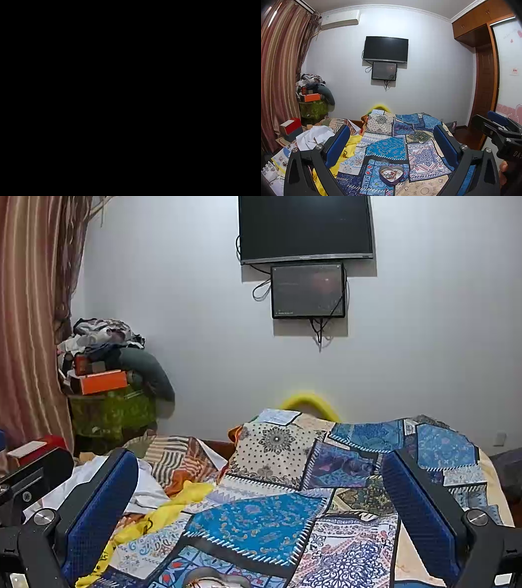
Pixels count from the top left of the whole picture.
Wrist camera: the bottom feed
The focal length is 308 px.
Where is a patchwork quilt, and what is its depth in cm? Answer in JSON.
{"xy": [257, 522], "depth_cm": 54.2}
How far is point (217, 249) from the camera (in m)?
1.753
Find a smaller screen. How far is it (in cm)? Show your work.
Location: (308, 291)
Endpoints: (271, 292), (344, 289)
Apparent span = √((344 - 271)² + (292 - 289)²) = 73 px
Real span ≈ 38.8 cm
Depth = focal length × real span / apparent span = 308 × 38.8 / 73 = 163.7 cm
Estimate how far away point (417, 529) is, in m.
0.089
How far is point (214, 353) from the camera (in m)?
1.870
